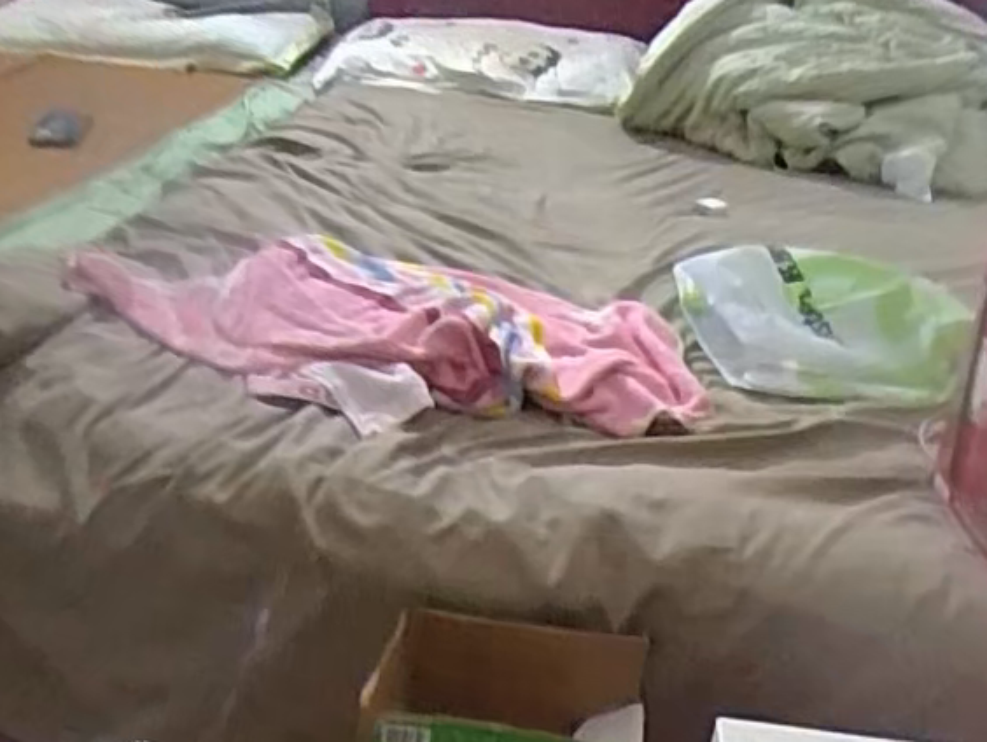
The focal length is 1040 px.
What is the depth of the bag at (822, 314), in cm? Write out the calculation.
Opposite edges: (678, 303), (972, 322)
Real span: about 32.6 cm
Span in the image = sqrt((972 - 678)^2 + (322 - 303)^2) = 295 px
Depth = focal length * real span / span in the image = 1040 * 32.6 / 295 = 114.9 cm
